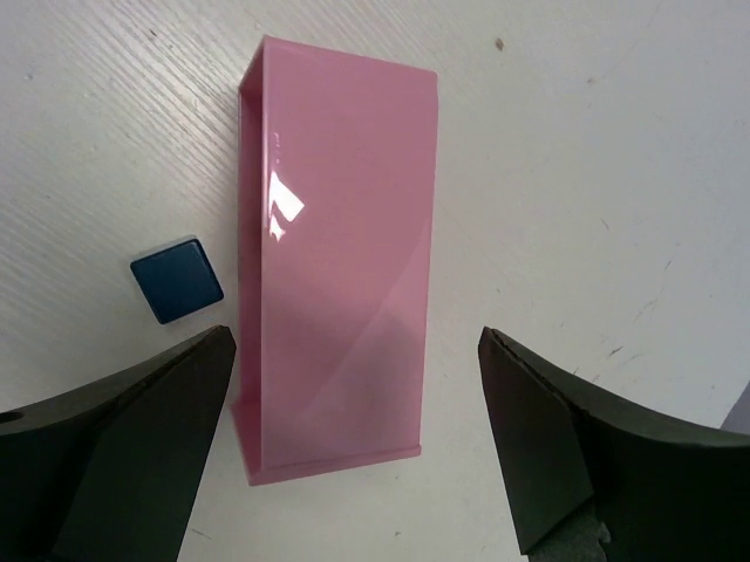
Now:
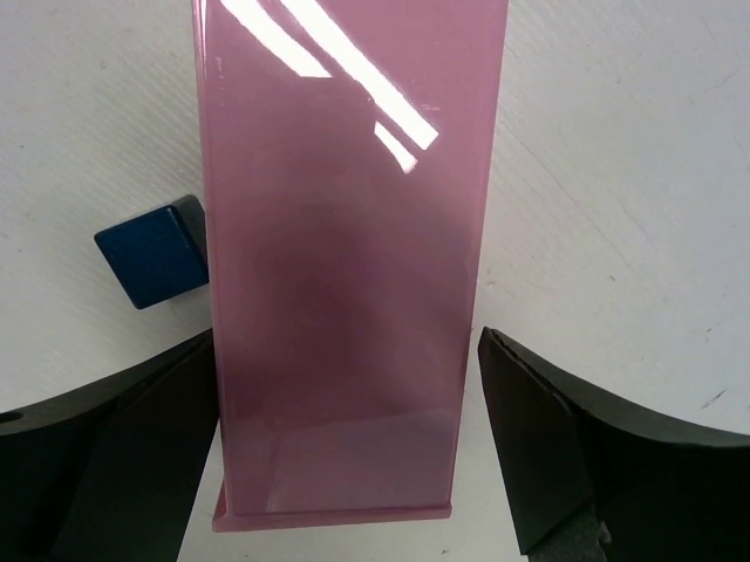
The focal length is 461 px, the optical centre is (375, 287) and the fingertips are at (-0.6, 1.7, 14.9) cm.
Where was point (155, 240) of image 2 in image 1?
[180, 267]
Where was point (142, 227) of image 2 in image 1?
[171, 256]
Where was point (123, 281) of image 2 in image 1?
[151, 301]
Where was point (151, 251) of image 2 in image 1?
[177, 275]
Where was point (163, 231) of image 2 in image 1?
[187, 260]
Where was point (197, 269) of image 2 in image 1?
[213, 290]
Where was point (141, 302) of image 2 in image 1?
[164, 318]
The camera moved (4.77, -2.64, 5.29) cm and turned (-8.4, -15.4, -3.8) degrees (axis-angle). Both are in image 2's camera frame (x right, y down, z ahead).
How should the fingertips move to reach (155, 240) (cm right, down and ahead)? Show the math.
In image 1: (180, 267)
Lens distortion: small
Corrected for the turn = (180, 267) rotated by (8.4, 15.4, 3.8) degrees = (316, 194)
Parallax in x = 316 - 155 = 161 px
Pixels from centre = 316 - 375 = -59 px
Depth = (focal length * move right - pixels from centre * move ahead) / parallax = (461 * 4.77 - (-59) * 5.29) / 161 = (2198.97 - (-312.11)) / 161 = 2511.08 / 161 = 15.6 cm
Right of the camera = (x - centre x) * depth / focal length = (155 - 375) * 15.6 / 461 = -7.4 cm
Down from the camera = (y - centre y) * depth / focal length = (240 - 287) * 15.6 / 461 = -1.6 cm
From the fingertips = (right, down, depth) - fingertips = (-7.4, -1.6, 15.6) - (-0.6, 1.7, 14.9) = (-6.8, -3.3, 0.7) cm
Is that point where the fingertips would close? no
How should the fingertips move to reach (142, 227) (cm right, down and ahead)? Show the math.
In image 1: (171, 256)
Lens distortion: small
Corrected for the turn = (171, 256) rotated by (8.4, 15.4, 3.8) degrees = (308, 183)
Parallax in x = 308 - 142 = 166 px
Pixels from centre = 308 - 375 = -67 px
Depth = (focal length * move right - pixels from centre * move ahead) / parallax = (461 * 4.77 - (-67) * 5.29) / 166 = (2198.97 - (-354.43)) / 166 = 2553.4 / 166 = 15.4 cm
Right of the camera = (x - centre x) * depth / focal length = (142 - 375) * 15.4 / 461 = -7.8 cm
Down from the camera = (y - centre y) * depth / focal length = (227 - 287) * 15.4 / 461 = -2.0 cm
From the fingertips = (right, down, depth) - fingertips = (-7.8, -2.0, 15.4) - (-0.6, 1.7, 14.9) = (-7.2, -3.7, 0.5) cm
Is that point where the fingertips would close? no
